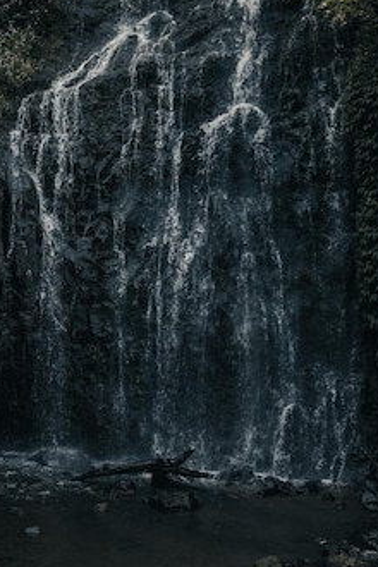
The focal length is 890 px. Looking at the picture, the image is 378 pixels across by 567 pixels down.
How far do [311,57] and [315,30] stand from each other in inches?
26.8

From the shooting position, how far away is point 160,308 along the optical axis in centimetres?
1749

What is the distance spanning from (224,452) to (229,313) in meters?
2.63

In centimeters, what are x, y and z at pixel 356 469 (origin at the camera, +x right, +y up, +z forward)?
(293, -326, 1600)

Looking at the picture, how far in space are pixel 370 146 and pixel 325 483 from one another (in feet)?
21.0

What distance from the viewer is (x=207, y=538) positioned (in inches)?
501

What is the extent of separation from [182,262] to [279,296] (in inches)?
79.2

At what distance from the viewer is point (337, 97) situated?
18682mm

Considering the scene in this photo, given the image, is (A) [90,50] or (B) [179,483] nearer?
(B) [179,483]

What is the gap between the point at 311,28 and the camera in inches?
764

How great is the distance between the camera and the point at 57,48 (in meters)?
21.1

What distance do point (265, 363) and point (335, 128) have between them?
5.06 m

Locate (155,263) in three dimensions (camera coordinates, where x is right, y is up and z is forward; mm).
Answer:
(-669, 397, 17786)

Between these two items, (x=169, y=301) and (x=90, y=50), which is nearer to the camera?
(x=169, y=301)

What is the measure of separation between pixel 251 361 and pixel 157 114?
576 cm

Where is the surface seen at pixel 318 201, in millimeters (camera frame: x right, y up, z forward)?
(2574, 1627, 17817)

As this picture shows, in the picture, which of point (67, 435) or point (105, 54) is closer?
point (67, 435)

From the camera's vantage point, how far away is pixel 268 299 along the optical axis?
17355mm

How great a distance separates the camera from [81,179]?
1855 centimetres

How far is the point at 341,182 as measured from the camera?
1783 centimetres

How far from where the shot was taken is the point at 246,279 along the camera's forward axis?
57.4 feet
